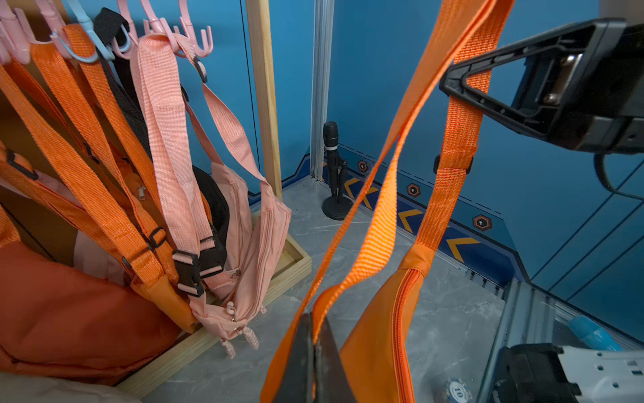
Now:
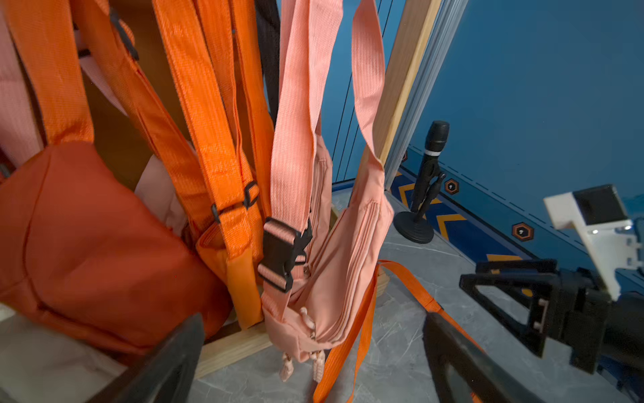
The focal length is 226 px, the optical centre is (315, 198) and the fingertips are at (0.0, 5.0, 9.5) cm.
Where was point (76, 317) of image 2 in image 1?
[44, 361]
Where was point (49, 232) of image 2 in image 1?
[3, 311]
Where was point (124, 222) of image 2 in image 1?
[61, 286]
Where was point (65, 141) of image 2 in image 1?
[0, 247]
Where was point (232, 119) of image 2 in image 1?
[125, 193]
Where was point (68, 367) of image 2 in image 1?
[47, 393]
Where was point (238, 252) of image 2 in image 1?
[154, 281]
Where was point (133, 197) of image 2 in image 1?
[64, 267]
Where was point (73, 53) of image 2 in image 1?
out of view
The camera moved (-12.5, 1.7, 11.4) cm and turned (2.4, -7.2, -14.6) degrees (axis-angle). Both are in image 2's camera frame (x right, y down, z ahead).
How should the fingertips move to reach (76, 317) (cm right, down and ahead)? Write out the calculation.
Same point in image 1: (44, 361)
Lens distortion: small, but non-square pixels can throw off triangulation
Depth by eye: about 19.1 cm
Right of the camera: about -20.2 cm
Down from the camera: about 9.5 cm
From the fingertips = (right, down, depth) - fingertips = (-20.2, 9.5, 19.1) - (0.0, 5.0, 9.5) = (-20.2, 4.5, 9.6) cm
Between the fingers? no
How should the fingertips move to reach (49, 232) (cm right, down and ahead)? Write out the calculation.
Same point in image 1: (3, 311)
Lens distortion: small
Corrected for the turn = (3, 311) rotated by (-2.4, 7.2, 14.6) degrees = (55, 237)
Shift in x = 55 - 49 = 6 px, too small to triangulate
Depth by eye: about 16.4 cm
Right of the camera = (x - centre x) * depth / focal length = (49 - 315) * 16.4 / 226 = -19.3 cm
Down from the camera = (y - centre y) * depth / focal length = (232 - 198) * 16.4 / 226 = 2.5 cm
From the fingertips = (right, down, depth) - fingertips = (-19.3, 2.5, 16.4) - (0.0, 5.0, 9.5) = (-19.3, -2.5, 6.9) cm
Between the fingers? no
